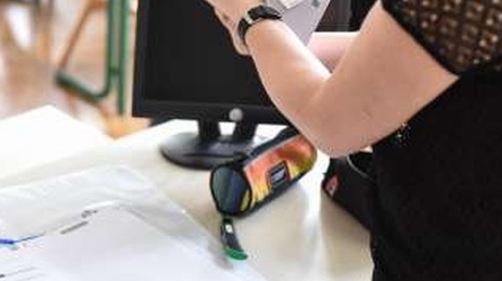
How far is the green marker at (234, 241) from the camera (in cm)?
124.5
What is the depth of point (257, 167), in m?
1.359
